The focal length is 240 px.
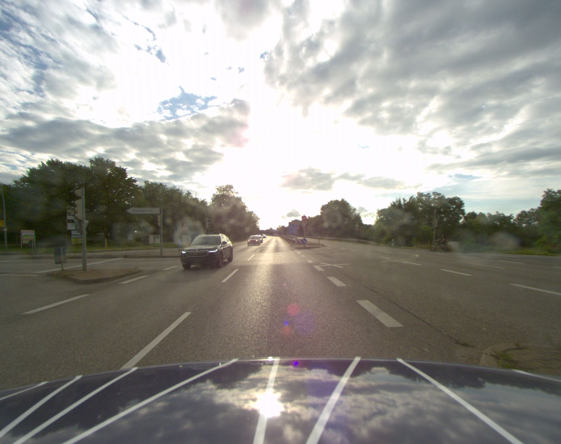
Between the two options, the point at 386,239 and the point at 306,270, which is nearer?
the point at 306,270

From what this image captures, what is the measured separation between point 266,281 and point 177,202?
68795 millimetres

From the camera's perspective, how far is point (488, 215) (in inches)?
2679

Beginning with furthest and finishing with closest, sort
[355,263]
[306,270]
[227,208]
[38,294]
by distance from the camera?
[227,208] > [355,263] > [306,270] > [38,294]

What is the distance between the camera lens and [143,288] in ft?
25.3

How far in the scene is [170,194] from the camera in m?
72.9

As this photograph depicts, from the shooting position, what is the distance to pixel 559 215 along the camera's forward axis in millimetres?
44882

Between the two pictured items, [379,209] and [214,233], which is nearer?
[379,209]

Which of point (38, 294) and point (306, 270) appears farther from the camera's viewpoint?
point (306, 270)

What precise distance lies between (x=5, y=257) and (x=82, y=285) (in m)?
20.4

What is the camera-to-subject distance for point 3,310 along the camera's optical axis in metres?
5.69

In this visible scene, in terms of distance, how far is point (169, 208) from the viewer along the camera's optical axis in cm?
5830

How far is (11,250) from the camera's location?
80.0 ft

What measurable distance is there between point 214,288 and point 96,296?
11.3 ft

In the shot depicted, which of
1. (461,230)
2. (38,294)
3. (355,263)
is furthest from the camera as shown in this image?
(461,230)

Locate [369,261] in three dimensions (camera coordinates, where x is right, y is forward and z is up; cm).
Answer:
(532, 1412, -237)

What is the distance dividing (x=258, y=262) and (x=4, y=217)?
32961 mm

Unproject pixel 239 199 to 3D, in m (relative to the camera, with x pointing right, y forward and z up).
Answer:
(-12.18, 70.70, 6.35)

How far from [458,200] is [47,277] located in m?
60.9

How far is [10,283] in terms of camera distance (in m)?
9.13

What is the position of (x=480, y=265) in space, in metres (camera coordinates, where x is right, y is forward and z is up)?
(11.09, 13.16, -2.43)

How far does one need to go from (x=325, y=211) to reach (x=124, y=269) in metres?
67.5

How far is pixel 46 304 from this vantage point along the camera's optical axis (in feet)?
20.4
